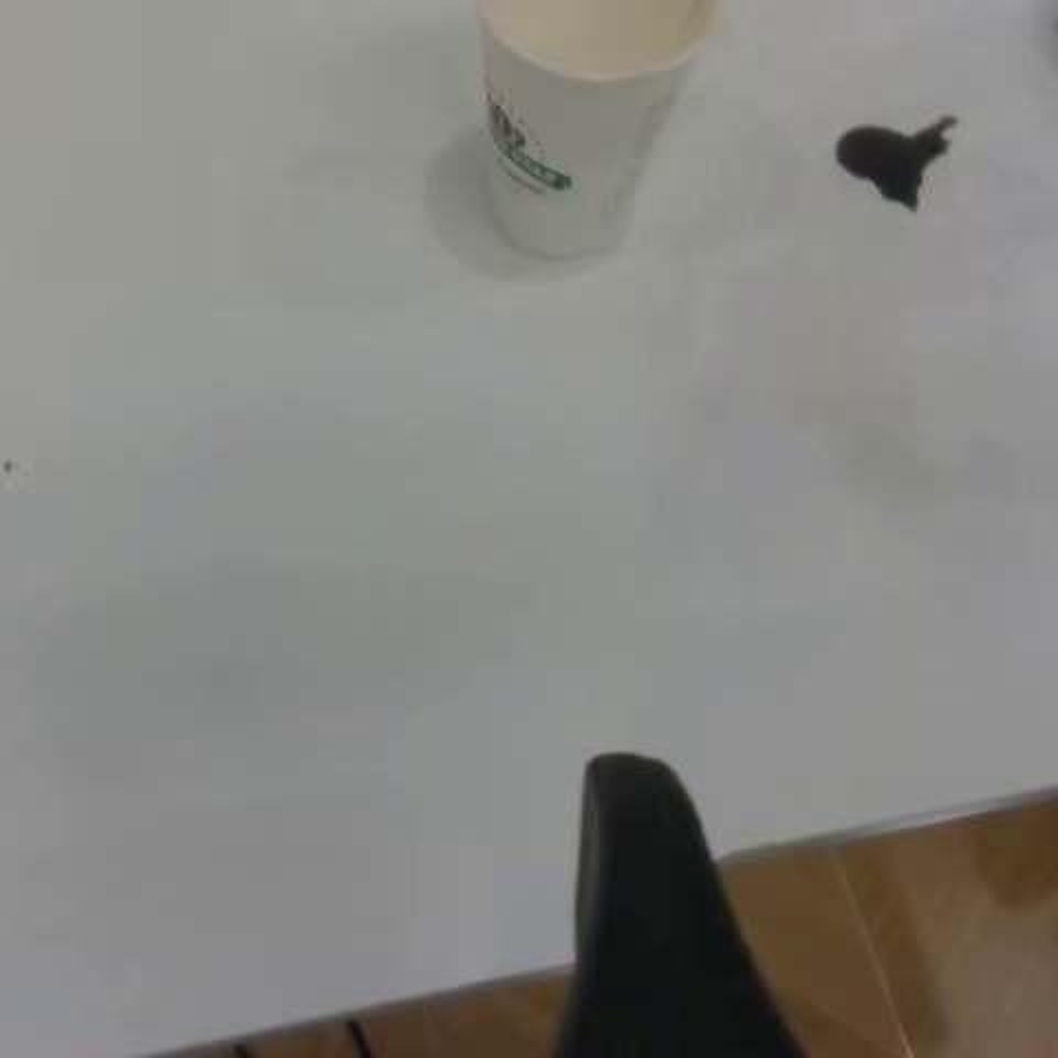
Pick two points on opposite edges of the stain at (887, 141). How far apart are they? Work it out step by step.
Physical span: about 3.5 cm
Edges: (859, 126), (929, 163)
Span in pixels = sqrt((929 - 859)^2 + (163 - 126)^2) = 79 px
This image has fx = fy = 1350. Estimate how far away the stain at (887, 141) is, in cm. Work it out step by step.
Distance = focal length * physical span / span in pixels = 1350 * 3.5 / 79 = 59.8 cm
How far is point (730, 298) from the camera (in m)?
0.572
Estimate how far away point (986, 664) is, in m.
0.500
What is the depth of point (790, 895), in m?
1.509
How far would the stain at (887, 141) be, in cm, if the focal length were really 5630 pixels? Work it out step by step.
Distance = focal length * physical span / span in pixels = 5630 * 3.5 / 79 = 249.4 cm
